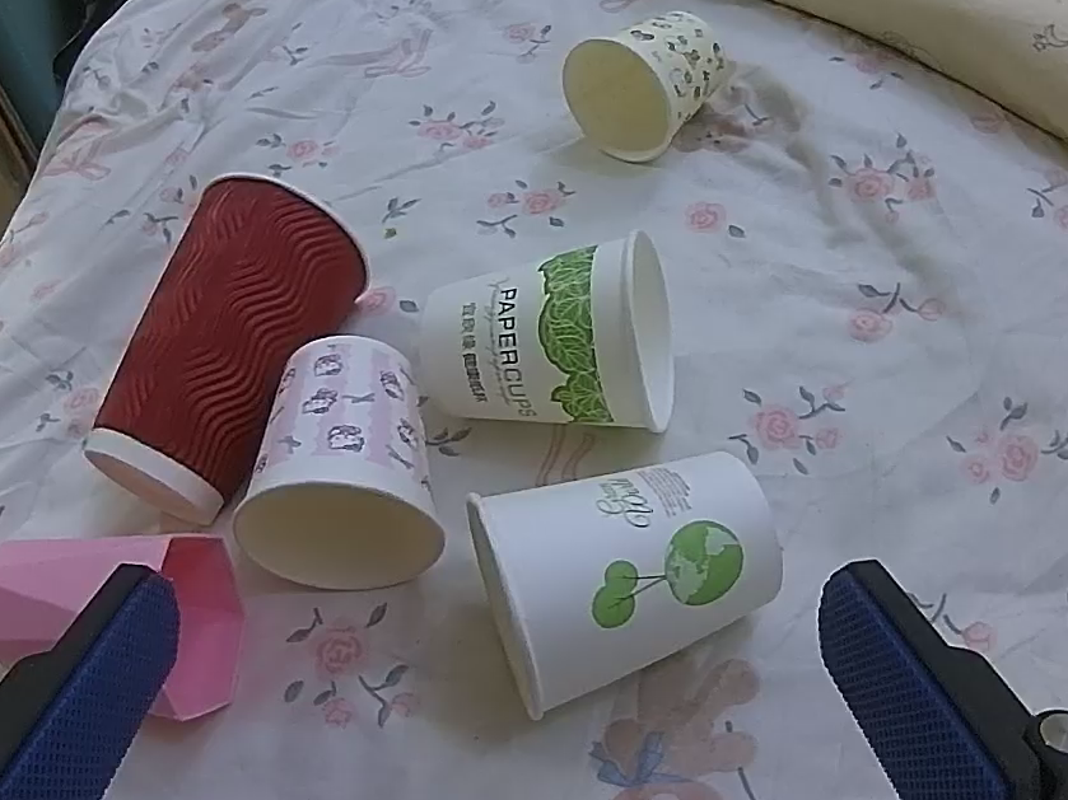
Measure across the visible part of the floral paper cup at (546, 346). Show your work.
Real span ≈ 5.7 cm
Opposite edges: (546, 260), (546, 422)
Apparent span = 422 - 260 = 162 px
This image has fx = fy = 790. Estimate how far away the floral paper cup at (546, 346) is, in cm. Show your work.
Depth = focal length * real span / apparent span = 790 * 5.7 / 162 = 27.8 cm
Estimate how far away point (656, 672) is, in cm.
23.5
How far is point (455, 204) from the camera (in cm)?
40.3
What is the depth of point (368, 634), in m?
0.264
